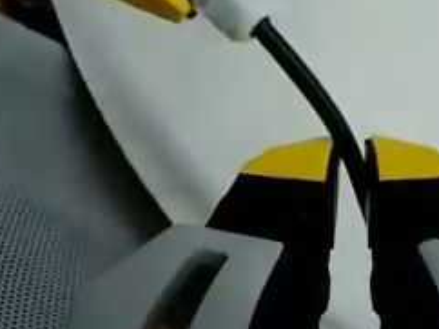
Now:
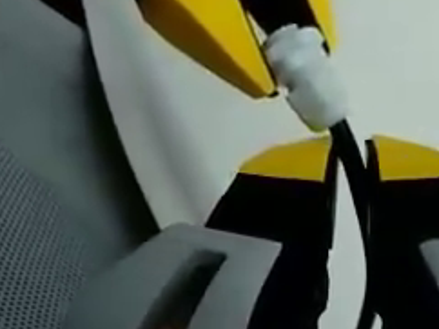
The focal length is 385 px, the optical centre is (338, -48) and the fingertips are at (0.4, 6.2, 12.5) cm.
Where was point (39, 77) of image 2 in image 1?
[31, 95]
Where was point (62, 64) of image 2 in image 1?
[51, 81]
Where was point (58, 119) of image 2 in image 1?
[58, 133]
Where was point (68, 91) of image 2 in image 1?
[62, 106]
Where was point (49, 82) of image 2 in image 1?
[43, 99]
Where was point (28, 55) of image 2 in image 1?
[16, 75]
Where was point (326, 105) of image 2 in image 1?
[240, 6]
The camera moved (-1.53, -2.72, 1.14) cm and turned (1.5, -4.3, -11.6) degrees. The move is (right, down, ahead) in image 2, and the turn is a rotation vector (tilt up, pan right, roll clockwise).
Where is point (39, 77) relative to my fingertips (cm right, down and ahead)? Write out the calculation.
Match in image 1: (31, 95)
Lens distortion: too large to triangulate
Depth ≈ 21.1 cm
Right of the camera ≈ -22.3 cm
Down from the camera ≈ 9.3 cm
From the fingertips = (right, down, depth) - fingertips = (-22.3, 9.3, 21.1) - (0.4, 6.2, 12.5) = (-22.7, 3.1, 8.6) cm
If I closed now, would that point be between the fingertips? no
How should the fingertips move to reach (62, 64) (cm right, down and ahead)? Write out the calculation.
Match in image 1: (51, 81)
Lens distortion: too large to triangulate
Depth ≈ 24.5 cm
Right of the camera ≈ -22.5 cm
Down from the camera ≈ 9.1 cm
From the fingertips = (right, down, depth) - fingertips = (-22.5, 9.1, 24.5) - (0.4, 6.2, 12.5) = (-22.9, 2.9, 12.0) cm
If I closed now, would that point be between the fingertips? no
